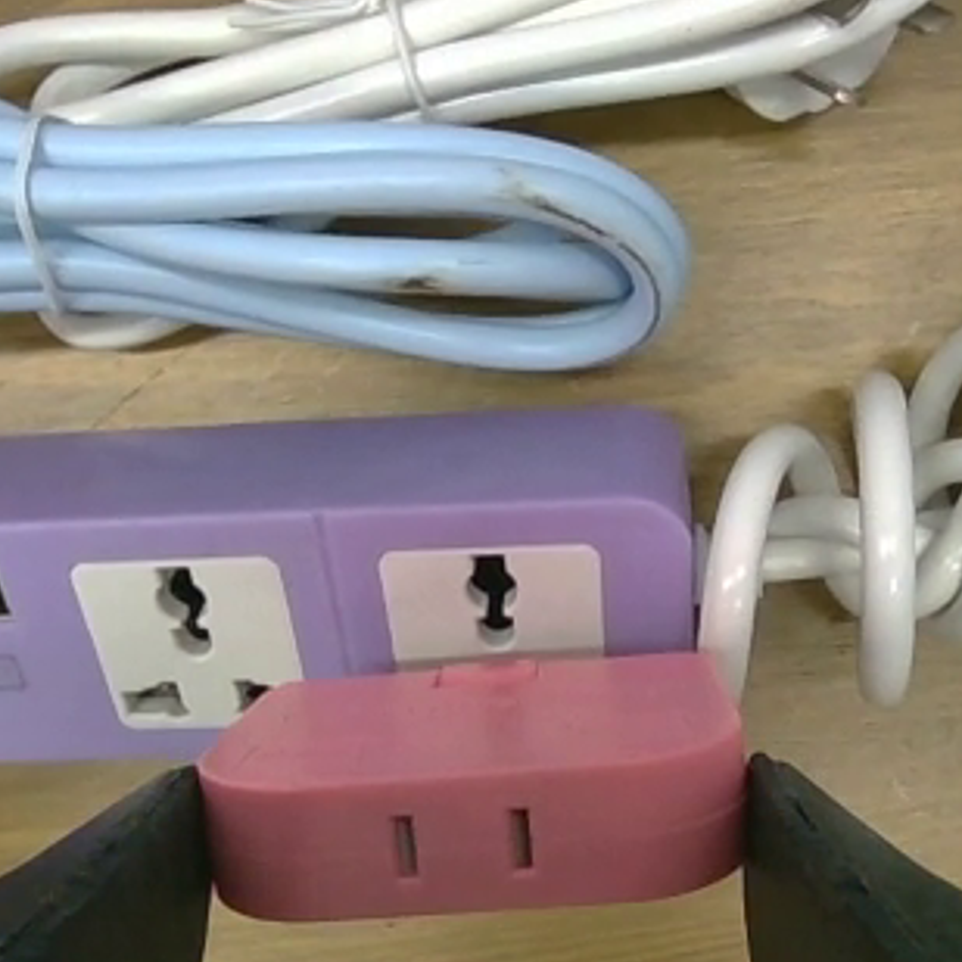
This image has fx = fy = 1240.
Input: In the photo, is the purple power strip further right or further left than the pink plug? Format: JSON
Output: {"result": "left"}
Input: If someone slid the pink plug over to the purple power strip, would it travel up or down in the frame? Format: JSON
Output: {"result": "up"}
